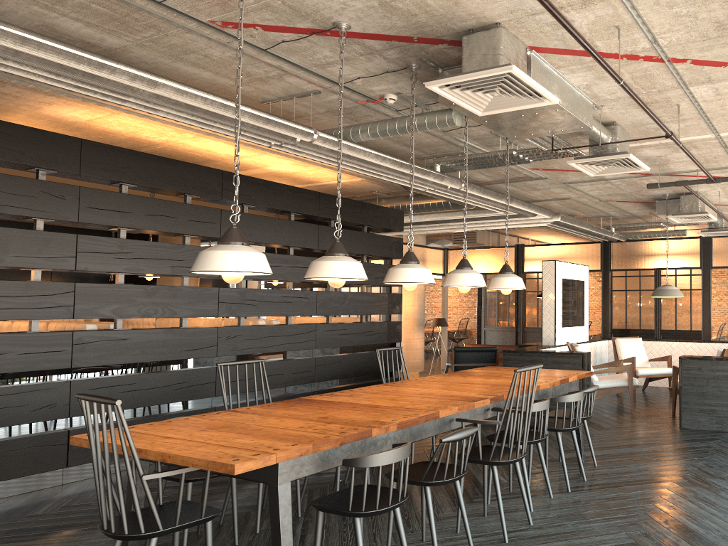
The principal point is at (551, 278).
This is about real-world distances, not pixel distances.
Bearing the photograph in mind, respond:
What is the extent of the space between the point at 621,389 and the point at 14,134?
660 cm

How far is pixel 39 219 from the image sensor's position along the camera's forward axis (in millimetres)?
4545

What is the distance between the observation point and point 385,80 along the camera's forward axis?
445 cm

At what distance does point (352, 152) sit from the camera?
5.04 m

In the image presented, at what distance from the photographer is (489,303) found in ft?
46.5

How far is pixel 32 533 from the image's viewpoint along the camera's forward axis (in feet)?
11.9

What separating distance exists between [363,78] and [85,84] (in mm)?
1671

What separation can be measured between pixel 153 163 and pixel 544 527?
4.60m

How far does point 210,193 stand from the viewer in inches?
225

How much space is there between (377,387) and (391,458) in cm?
184

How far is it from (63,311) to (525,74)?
4110 millimetres

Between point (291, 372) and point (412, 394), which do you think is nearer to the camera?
point (412, 394)

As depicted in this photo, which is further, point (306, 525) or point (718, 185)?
point (718, 185)

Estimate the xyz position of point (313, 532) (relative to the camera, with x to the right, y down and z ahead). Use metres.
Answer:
(-1.47, 1.57, 3.66)

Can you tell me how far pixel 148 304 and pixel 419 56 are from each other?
11.0 feet

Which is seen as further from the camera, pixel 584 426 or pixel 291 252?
pixel 291 252

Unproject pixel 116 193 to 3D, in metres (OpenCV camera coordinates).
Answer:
(-3.66, -0.72, 4.97)

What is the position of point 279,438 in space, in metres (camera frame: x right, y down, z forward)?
(-1.25, 0.74, 2.73)

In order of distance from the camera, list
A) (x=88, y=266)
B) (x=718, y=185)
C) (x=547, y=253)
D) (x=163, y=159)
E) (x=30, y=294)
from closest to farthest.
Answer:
1. (x=30, y=294)
2. (x=88, y=266)
3. (x=163, y=159)
4. (x=718, y=185)
5. (x=547, y=253)

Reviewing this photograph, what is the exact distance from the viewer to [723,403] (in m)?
6.66

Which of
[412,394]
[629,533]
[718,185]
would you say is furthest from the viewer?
[718,185]

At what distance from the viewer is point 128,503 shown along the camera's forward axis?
9.66ft

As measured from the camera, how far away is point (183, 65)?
4175 millimetres
